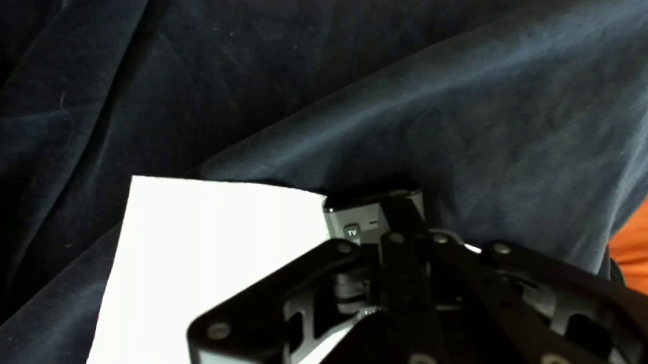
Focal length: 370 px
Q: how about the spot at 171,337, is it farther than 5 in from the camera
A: Yes
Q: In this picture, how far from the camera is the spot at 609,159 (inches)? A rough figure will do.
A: 9 in.
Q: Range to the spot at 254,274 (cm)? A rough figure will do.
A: Depth: 20 cm.
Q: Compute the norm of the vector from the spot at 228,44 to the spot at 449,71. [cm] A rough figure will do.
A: 11 cm or so.
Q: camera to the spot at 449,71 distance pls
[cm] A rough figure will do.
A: Roughly 18 cm from the viewpoint.
